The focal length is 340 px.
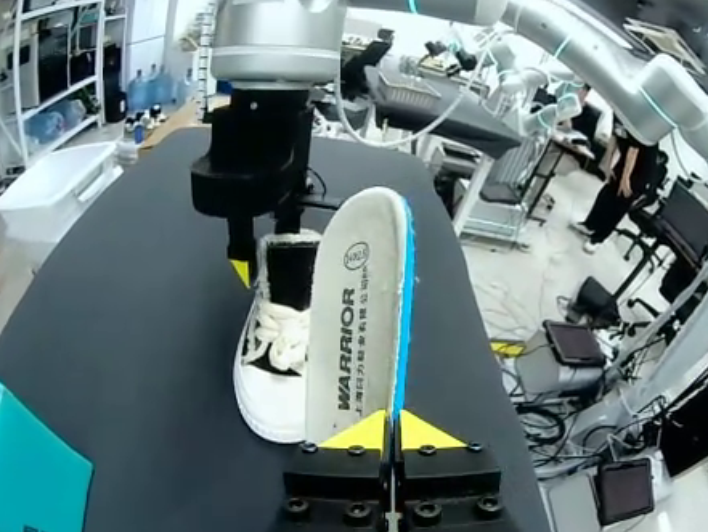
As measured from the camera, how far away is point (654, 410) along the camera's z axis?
0.76 metres

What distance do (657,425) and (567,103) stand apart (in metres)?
1.62

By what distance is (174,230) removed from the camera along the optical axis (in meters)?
0.47

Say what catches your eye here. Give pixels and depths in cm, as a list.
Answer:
- insole (360, 317): 13.5 cm

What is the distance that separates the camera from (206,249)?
456 mm

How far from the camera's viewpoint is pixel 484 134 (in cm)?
139.0

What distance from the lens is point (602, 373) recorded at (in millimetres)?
951

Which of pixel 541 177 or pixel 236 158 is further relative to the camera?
pixel 541 177

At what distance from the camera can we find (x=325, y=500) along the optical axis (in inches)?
2.69

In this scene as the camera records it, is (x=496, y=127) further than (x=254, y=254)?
Yes

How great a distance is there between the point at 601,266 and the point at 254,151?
2.87m

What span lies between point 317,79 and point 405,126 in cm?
131.7

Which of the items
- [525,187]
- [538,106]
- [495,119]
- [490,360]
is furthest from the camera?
[525,187]

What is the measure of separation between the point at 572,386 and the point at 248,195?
1221mm

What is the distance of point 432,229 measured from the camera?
0.59 meters

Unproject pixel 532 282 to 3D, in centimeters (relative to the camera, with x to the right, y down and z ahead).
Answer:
(107.9, 8.6, 186.4)

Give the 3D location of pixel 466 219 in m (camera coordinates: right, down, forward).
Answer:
(0.627, -0.270, 1.831)

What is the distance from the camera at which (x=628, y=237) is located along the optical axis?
100.09 inches
